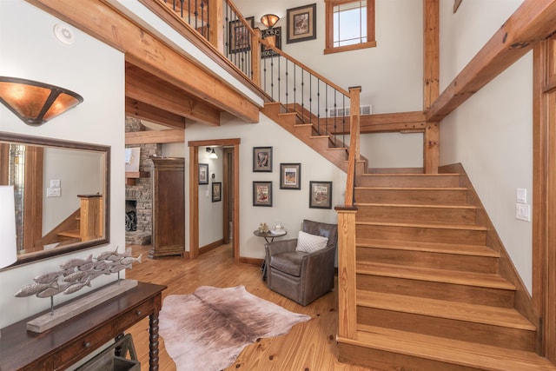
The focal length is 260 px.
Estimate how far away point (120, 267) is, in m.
1.588
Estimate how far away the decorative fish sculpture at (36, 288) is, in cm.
122.1
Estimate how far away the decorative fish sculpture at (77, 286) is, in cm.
139.5
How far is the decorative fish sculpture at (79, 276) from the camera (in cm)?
139.1
